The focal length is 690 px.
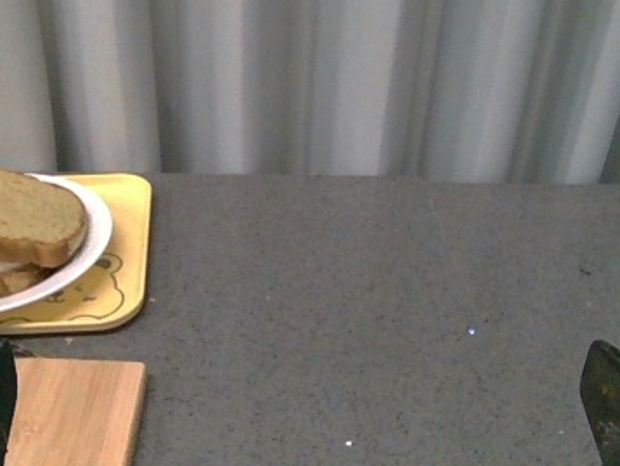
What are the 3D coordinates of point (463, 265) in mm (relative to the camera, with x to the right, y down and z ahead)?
(129, 27, 608)

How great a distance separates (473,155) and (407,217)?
0.126 metres

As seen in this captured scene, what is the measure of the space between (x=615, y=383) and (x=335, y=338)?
41.9 centimetres

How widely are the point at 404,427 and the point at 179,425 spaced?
14.2 cm

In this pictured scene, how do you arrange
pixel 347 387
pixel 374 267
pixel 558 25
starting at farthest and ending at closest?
pixel 558 25 → pixel 374 267 → pixel 347 387

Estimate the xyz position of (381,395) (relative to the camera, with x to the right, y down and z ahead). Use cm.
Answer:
(4.6, 10.7, 46.9)

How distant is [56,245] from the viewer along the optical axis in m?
0.474

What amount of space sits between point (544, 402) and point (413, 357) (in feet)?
0.290

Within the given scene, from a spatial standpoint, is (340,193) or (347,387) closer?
(347,387)

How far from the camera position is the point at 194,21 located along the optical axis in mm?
671

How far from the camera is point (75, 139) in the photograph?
27.97 inches

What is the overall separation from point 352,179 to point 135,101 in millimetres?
239

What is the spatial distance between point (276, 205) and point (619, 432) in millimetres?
589

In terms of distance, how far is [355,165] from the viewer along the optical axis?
0.750m

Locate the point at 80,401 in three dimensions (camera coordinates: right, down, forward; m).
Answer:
(-0.143, 0.105, 0.422)

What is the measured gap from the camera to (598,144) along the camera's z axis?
733 millimetres

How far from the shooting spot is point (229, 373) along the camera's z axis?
0.475m

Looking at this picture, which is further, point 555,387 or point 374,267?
point 374,267

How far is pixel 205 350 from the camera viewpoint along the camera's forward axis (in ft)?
1.614

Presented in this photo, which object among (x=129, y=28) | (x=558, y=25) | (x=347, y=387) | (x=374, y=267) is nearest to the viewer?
(x=347, y=387)

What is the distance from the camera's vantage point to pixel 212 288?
554mm

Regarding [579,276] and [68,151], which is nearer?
[579,276]

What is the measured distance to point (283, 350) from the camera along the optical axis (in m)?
0.498
